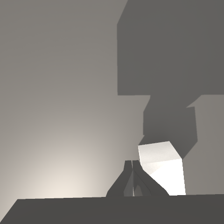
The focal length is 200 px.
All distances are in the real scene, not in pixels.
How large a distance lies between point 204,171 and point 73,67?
0.177m

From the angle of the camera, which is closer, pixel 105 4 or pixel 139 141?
pixel 105 4

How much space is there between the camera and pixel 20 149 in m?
0.219

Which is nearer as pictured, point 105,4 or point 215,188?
point 105,4

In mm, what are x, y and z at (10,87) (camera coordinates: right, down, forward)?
(-104, -25, 207)

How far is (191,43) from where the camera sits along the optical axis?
190 millimetres

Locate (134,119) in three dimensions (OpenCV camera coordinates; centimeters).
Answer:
(2.4, 0.8, 20.7)

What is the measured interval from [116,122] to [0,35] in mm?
143

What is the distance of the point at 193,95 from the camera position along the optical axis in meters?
0.199

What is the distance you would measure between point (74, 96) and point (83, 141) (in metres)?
0.050

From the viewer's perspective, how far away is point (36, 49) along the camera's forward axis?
0.652 feet

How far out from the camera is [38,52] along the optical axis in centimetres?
19.9

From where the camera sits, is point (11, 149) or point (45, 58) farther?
point (11, 149)

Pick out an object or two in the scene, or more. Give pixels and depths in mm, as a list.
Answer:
- block [163,166]: 167 mm

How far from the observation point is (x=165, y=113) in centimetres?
20.4

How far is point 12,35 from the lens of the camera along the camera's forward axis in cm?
19.7

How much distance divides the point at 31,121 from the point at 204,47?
0.190 meters

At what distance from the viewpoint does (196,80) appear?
7.72 inches
